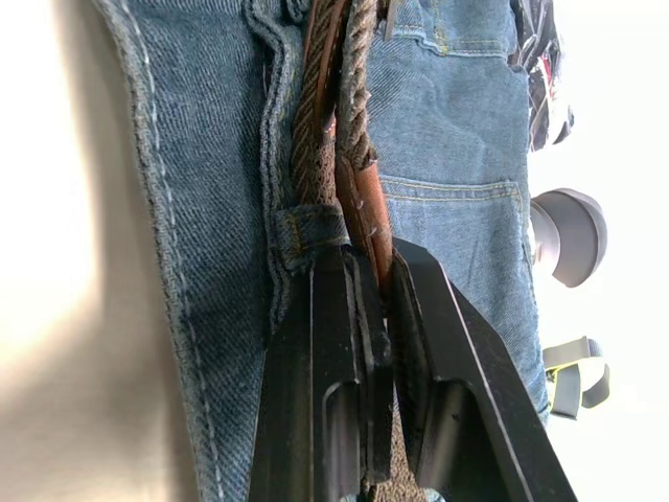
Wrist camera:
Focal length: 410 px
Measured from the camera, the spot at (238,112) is 9.8 centimetres away.
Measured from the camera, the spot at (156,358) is 8.5 centimetres away.
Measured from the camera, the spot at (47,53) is 7.7 centimetres away.
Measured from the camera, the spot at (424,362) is 6.1 centimetres away.
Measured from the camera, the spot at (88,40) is 8.2 centimetres away.
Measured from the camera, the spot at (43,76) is 7.6 centimetres away.
